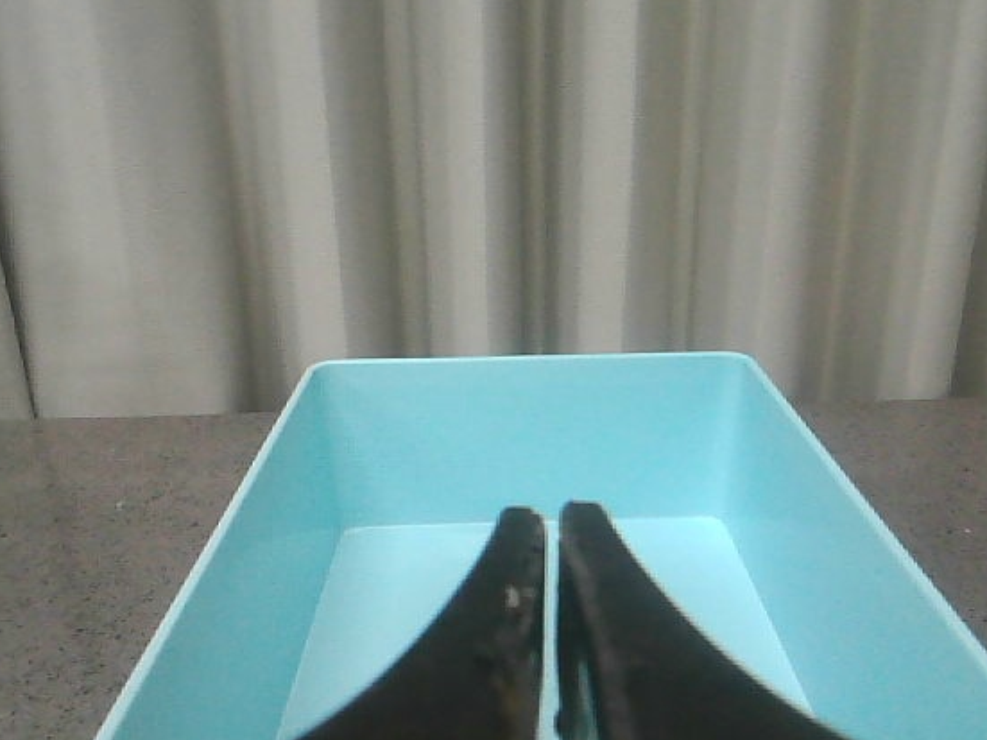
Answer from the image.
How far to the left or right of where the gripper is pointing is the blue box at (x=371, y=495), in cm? left: 9.3
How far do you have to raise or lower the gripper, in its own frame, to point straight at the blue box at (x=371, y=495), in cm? down: 17.4
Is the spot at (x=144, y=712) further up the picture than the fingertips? no
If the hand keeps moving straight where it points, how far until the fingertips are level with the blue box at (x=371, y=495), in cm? 34.3
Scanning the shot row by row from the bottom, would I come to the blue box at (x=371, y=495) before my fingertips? no
